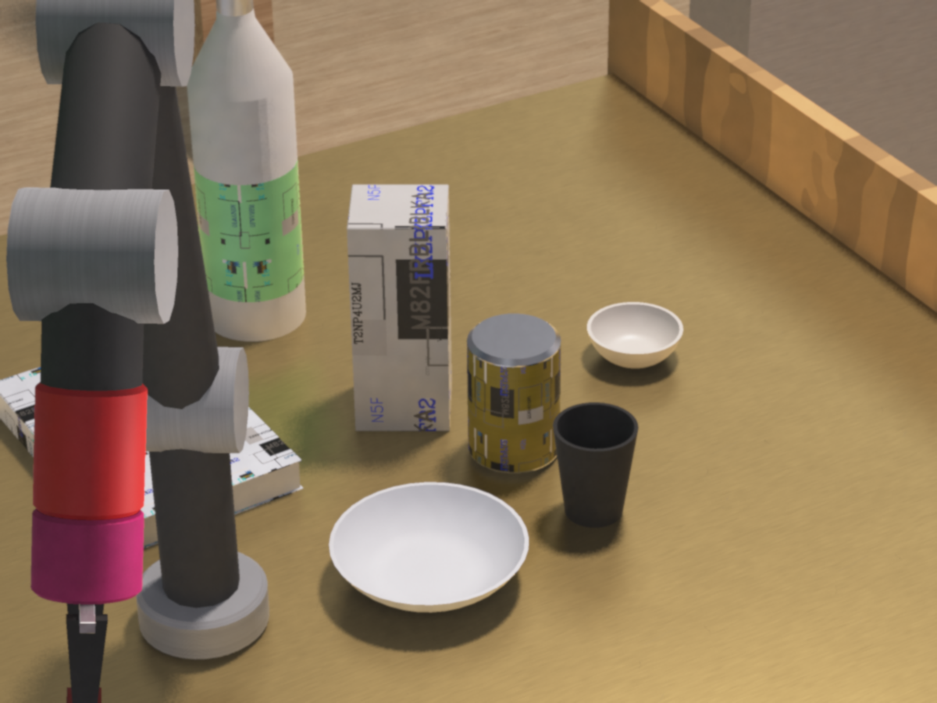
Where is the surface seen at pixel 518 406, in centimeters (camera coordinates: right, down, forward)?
(3.9, 4.3, 187.6)

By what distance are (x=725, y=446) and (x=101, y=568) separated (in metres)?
0.76

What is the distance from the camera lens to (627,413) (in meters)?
1.85

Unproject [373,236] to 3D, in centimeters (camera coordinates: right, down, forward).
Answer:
(-7.4, -9.0, 186.7)

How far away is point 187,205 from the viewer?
1.50m

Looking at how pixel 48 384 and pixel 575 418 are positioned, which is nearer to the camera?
pixel 48 384

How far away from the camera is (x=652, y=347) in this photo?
2063 mm

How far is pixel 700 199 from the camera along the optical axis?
228.4 centimetres

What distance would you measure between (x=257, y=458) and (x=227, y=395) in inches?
10.75

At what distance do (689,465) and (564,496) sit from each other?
0.406 ft

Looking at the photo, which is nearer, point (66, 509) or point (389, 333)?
point (66, 509)

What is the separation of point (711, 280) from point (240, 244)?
0.43 metres

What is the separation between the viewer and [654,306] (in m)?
2.07

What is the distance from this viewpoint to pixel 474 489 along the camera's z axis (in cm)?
184.5

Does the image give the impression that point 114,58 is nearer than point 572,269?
Yes

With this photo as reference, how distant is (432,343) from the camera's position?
1920mm

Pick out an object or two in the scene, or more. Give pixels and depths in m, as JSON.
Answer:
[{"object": "bottle", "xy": [247, 178], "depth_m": 1.996}, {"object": "can", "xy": [513, 392], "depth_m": 1.869}]

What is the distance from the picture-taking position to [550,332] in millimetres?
1888
